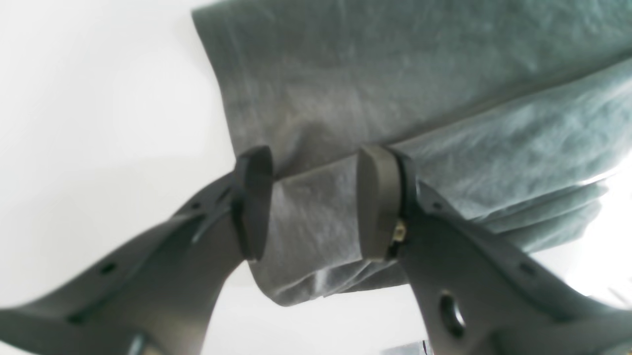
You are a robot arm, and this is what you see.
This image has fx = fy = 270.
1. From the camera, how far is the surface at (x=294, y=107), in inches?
5.4 in
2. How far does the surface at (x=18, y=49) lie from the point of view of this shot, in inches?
5.2 in
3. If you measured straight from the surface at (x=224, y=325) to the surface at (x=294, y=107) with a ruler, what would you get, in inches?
6.1 in
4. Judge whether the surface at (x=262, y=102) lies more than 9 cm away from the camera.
Yes
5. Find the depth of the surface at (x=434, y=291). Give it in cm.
7.7 cm
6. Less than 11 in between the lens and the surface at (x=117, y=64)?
Yes
